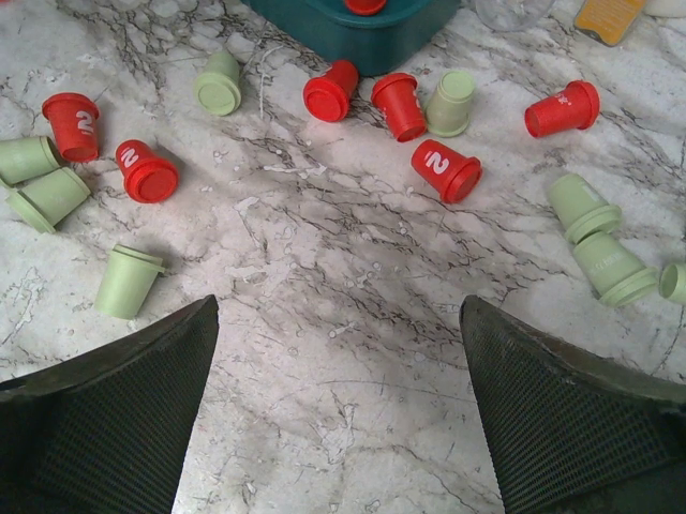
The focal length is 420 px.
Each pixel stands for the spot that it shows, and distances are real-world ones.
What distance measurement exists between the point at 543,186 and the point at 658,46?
0.597 ft

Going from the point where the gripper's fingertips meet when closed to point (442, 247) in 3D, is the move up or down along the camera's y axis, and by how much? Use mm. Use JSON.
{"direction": "up", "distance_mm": 26}

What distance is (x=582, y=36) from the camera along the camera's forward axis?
361 millimetres

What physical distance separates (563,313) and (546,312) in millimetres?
11

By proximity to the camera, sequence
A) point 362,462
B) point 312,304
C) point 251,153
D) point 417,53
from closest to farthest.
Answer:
1. point 362,462
2. point 312,304
3. point 251,153
4. point 417,53

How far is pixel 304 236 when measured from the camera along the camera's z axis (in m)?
0.297

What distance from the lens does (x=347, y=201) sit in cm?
30.6

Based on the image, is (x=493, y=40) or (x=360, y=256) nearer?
(x=360, y=256)

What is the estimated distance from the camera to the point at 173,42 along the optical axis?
1.192ft

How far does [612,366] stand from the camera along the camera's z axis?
0.086m

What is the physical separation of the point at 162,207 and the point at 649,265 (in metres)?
0.346

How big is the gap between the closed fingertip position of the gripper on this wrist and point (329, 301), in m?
0.132

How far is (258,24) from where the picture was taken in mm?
370

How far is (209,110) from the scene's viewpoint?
0.327 meters

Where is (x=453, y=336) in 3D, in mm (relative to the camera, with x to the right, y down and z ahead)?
(70, 50, 271)

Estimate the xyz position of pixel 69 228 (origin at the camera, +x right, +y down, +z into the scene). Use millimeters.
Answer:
(-199, -22, 301)

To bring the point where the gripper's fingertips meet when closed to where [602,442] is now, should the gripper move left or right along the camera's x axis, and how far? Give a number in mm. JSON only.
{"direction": "right", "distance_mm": 47}

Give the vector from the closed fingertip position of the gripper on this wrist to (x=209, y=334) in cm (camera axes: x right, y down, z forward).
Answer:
(-4.0, 0.7, -0.8)

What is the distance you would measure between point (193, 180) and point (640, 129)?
34.8 centimetres

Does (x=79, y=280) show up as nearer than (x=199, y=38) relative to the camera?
Yes

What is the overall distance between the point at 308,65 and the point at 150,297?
22.4 cm

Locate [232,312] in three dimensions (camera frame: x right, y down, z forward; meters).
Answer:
(-0.075, 0.035, 0.278)

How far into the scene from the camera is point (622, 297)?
0.251 m

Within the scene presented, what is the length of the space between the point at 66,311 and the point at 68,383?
0.799 ft

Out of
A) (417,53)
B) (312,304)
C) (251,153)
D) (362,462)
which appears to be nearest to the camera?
(362,462)

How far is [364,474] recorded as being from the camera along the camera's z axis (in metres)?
0.244
